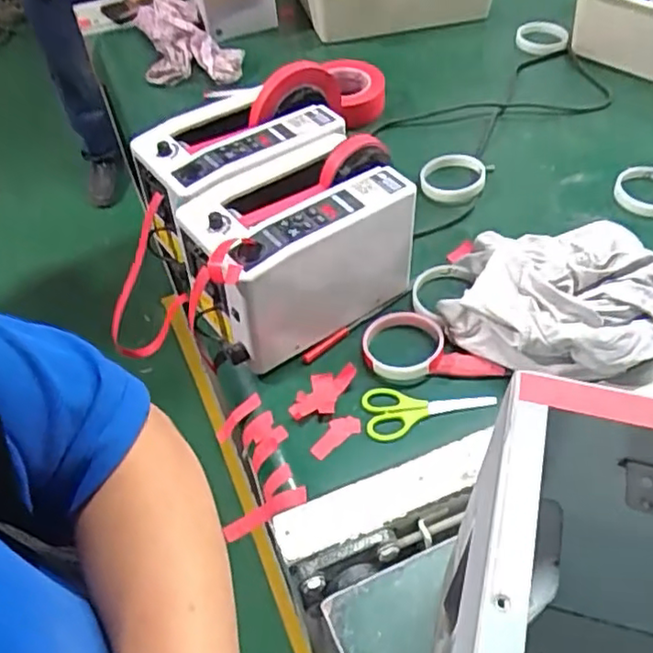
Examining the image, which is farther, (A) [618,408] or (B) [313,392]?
(B) [313,392]

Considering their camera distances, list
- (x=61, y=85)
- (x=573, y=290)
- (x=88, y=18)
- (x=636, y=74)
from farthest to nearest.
(x=61, y=85) > (x=88, y=18) > (x=636, y=74) > (x=573, y=290)

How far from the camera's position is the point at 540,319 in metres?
0.64

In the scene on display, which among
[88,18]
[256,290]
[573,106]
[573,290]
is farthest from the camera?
[88,18]

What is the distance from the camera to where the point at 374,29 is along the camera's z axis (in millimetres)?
1096

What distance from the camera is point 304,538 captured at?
0.56m

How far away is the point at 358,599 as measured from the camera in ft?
1.77

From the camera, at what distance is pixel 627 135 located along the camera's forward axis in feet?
3.05

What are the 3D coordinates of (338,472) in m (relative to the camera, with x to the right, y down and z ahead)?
(0.011, 0.136, 0.602)

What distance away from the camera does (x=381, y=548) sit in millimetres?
558

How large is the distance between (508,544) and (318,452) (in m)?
0.38

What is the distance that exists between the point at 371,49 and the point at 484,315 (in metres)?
0.62

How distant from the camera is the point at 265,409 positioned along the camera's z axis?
65.9cm

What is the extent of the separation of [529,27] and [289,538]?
91.6 cm

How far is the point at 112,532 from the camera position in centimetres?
29.6

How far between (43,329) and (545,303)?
0.48m

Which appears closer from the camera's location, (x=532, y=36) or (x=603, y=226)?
(x=603, y=226)

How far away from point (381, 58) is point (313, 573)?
85.6cm

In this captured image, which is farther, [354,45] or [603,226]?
[354,45]

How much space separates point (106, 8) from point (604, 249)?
1.02 m

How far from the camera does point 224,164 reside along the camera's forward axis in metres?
0.67

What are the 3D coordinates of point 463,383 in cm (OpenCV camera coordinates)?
(13.9, 5.8, 65.9)

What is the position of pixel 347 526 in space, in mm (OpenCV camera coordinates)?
(18, 173, 561)
